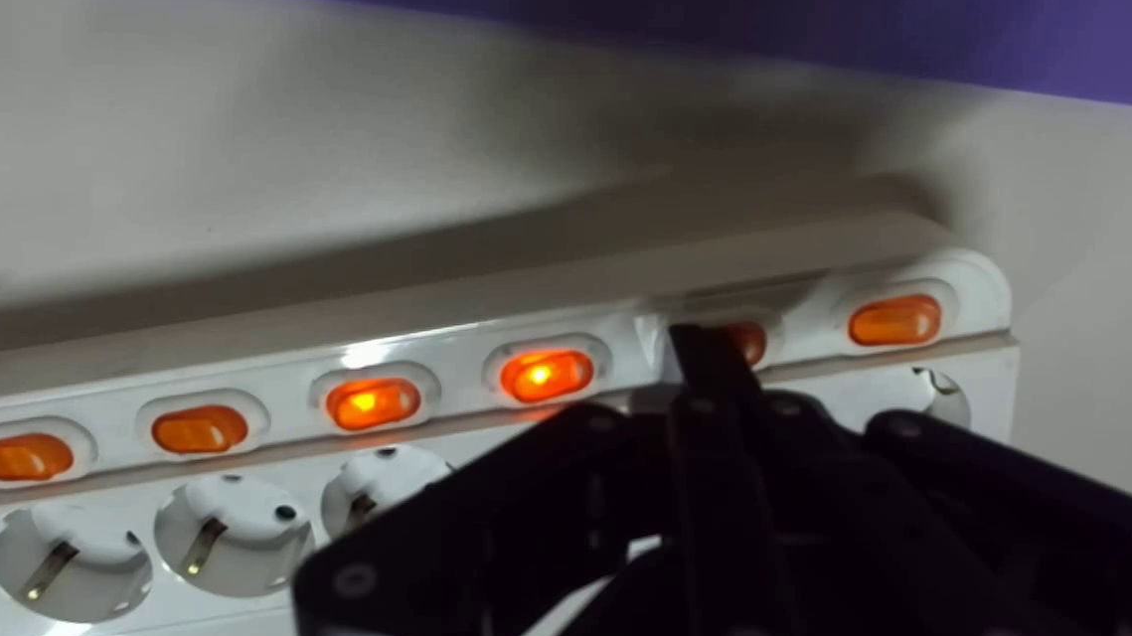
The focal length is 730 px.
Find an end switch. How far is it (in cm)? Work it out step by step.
Location: (895, 319)
Edge pixels: (847, 324), (941, 318)
Size in the image = √((941 - 847)² + (324 - 318)²) = 94 px
Physical size ≈ 2.3 cm
Depth = focal length · physical size / size in the image = 730 · 2.3 / 94 = 17.9 cm
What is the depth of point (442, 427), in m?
0.17
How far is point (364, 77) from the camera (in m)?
0.18
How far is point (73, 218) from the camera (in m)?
0.19
